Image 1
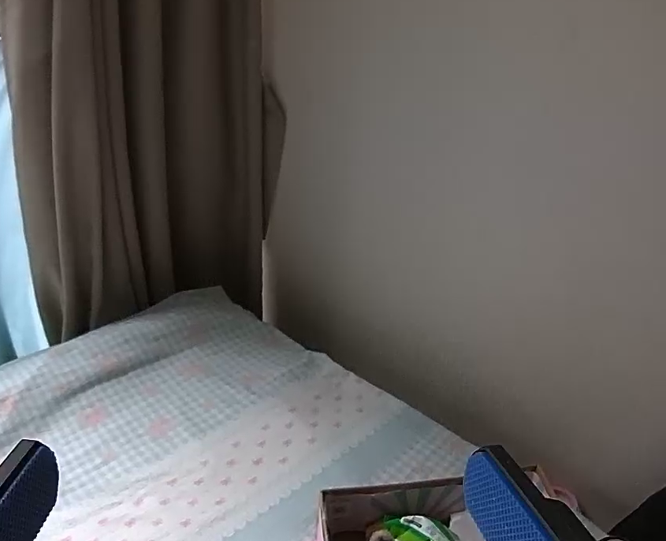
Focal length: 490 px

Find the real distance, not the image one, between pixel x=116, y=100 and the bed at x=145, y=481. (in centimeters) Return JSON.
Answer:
{"result_cm": 69.1}
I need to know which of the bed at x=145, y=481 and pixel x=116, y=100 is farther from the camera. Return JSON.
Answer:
{"result": "pixel x=116, y=100"}
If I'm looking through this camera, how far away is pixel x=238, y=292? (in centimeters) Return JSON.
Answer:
{"result_cm": 120.3}
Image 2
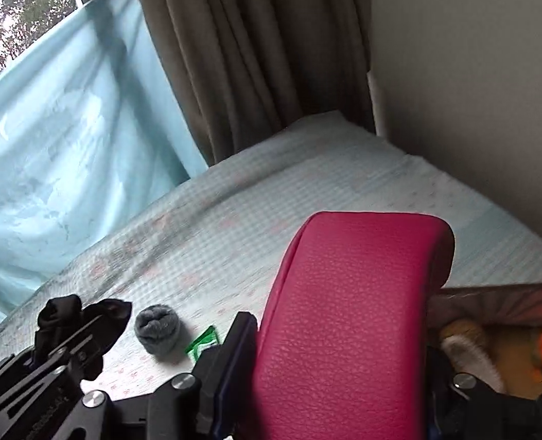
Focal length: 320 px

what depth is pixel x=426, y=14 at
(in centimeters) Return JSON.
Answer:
{"result_cm": 55.0}
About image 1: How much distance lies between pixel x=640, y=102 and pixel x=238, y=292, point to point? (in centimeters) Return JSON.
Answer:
{"result_cm": 98.3}
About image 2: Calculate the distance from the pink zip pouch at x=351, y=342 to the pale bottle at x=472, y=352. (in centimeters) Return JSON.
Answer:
{"result_cm": 33.3}
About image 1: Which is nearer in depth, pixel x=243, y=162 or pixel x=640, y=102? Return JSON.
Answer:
{"result": "pixel x=640, y=102"}
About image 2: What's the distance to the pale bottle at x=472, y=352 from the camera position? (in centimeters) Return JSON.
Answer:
{"result_cm": 30.0}
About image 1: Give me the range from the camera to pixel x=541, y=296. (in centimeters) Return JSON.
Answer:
{"result_cm": 72.9}
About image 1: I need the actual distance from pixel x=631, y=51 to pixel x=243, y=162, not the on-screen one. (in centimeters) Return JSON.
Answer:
{"result_cm": 84.2}
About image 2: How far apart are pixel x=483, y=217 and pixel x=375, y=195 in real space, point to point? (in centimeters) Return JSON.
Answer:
{"result_cm": 22.0}
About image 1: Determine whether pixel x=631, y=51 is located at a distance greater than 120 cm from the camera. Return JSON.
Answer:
{"result": false}
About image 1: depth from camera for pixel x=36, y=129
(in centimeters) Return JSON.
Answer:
{"result_cm": 73.5}
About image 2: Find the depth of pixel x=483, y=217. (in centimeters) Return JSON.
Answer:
{"result_cm": 48.1}
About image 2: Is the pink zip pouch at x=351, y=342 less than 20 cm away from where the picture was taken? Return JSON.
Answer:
{"result": true}
